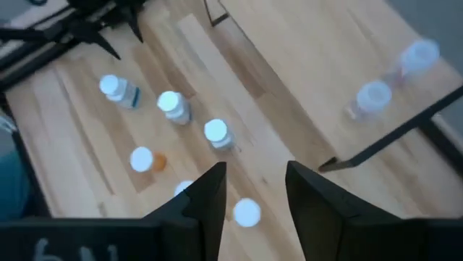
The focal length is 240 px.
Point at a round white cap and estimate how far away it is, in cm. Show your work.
Location: (247, 210)
Edge pixels: (247, 198), (247, 226)
Span in pixels = 226 - 198 = 28 px
True span: about 4.4 cm
Depth = focal length * true span / span in pixels = 240 * 4.4 / 28 = 37.7 cm
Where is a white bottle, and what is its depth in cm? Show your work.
Location: (121, 91)
Edge pixels: (99, 84), (139, 97)
Span in pixels = sqrt((139 - 99)^2 + (97 - 84)^2) = 42 px
True span: about 8.6 cm
Depth = focal length * true span / span in pixels = 240 * 8.6 / 42 = 49.1 cm
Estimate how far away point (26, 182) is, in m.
0.52
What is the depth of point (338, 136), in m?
0.31
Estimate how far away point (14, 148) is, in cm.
53.9
